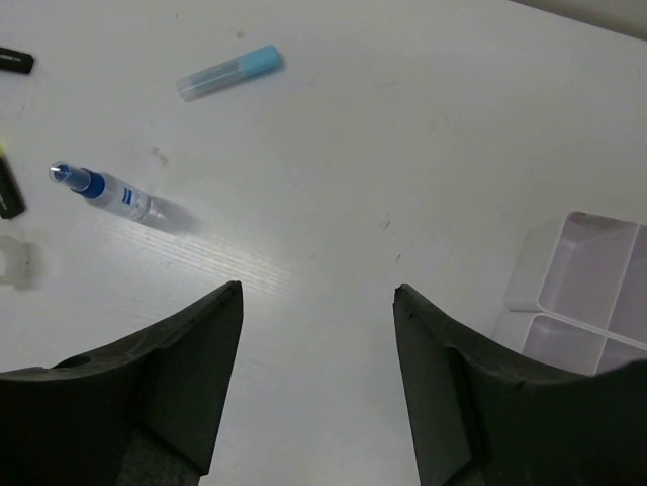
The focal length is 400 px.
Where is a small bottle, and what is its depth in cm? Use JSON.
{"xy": [102, 189], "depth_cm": 33.5}
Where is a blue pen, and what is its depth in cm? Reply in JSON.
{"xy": [264, 60], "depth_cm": 43.5}
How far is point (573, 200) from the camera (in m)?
0.411
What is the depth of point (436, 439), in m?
0.089
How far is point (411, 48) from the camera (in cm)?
44.5
